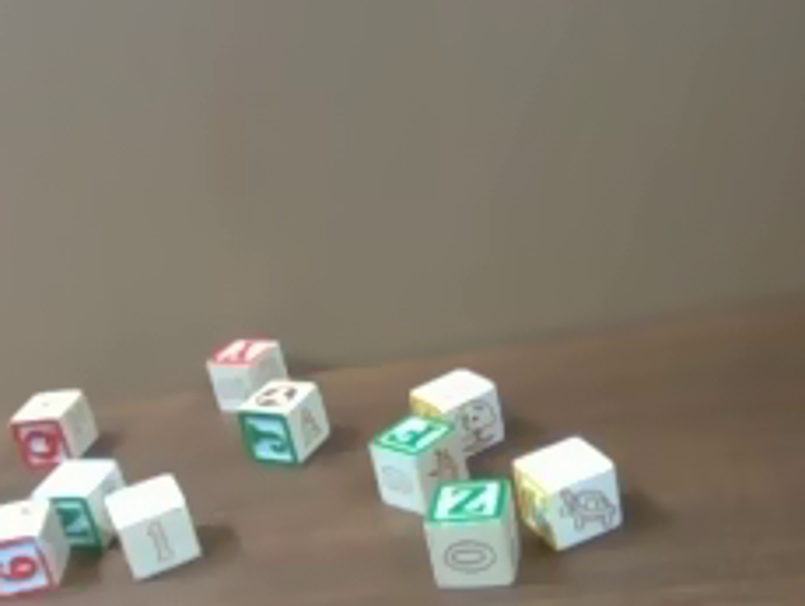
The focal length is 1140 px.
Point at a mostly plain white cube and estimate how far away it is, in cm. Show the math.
Location: (152, 520)
Edge pixels: (139, 486), (170, 568)
Span in pixels = √((170 − 139)² + (568 − 486)²) = 88 px
Physical span ≈ 3.7 cm
Distance = focal length × physical span / span in pixels = 1140 × 3.7 / 88 = 47.9 cm
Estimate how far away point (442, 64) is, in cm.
56.9
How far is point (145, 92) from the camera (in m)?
0.582
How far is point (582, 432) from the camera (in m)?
0.524
